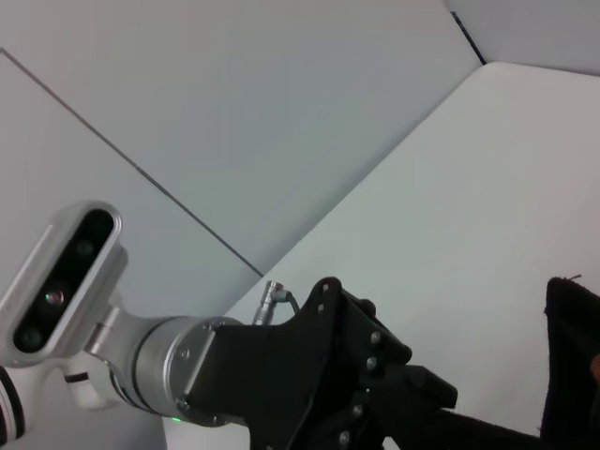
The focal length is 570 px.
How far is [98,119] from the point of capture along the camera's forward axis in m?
0.631

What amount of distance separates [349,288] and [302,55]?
0.934 feet

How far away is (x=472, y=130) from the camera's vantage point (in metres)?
0.653

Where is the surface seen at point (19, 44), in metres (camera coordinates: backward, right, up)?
(-0.578, -0.290, 0.184)

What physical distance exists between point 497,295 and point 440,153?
0.786 feet

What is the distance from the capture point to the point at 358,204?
0.702 meters

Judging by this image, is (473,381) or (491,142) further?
(491,142)

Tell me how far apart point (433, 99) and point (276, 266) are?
0.305 m

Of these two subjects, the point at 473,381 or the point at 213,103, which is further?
the point at 213,103

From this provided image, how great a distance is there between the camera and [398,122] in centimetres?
75.4

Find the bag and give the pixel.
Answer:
(572,366)

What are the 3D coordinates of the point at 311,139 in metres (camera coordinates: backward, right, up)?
(-0.723, 0.007, 0.111)

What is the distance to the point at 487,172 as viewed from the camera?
1.918 feet

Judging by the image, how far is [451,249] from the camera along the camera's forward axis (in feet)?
1.779

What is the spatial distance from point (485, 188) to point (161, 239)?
387mm

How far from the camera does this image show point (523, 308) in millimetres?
446

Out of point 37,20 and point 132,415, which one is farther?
point 132,415

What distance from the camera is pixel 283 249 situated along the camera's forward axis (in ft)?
2.519
